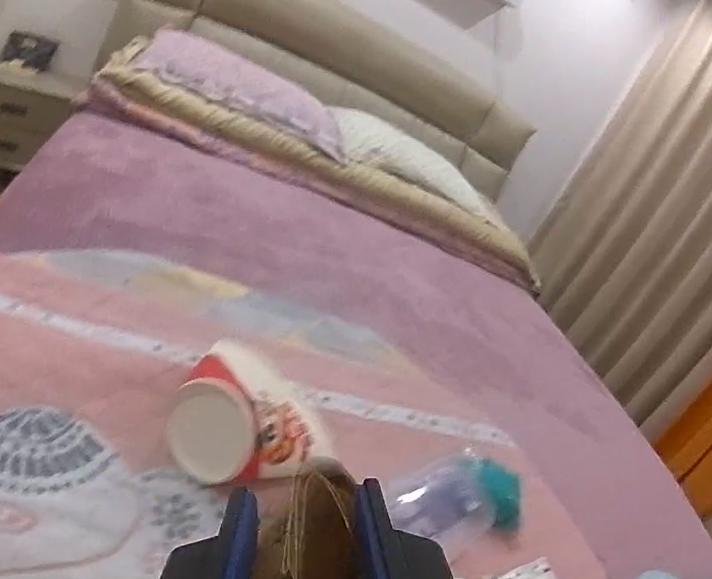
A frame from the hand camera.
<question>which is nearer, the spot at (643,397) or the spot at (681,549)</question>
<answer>The spot at (681,549)</answer>
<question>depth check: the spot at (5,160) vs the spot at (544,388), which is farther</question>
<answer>The spot at (5,160)</answer>
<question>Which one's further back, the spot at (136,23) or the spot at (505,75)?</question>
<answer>The spot at (505,75)</answer>
